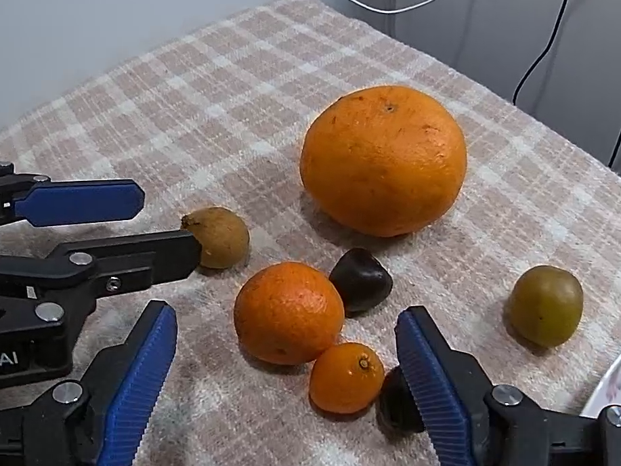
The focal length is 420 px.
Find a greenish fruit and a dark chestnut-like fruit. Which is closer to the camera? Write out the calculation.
Greenish fruit: pixel (543, 305), depth: about 13.4 cm
Dark chestnut-like fruit: pixel (361, 282), depth: about 15.7 cm
Depths: 13.4 < 15.7
Closer: greenish fruit
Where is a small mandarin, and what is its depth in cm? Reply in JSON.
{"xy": [345, 378], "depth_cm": 12.5}
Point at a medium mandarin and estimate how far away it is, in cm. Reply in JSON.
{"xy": [288, 313], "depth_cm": 13.4}
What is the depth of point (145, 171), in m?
0.22
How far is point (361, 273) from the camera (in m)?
0.16
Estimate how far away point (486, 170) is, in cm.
21.0
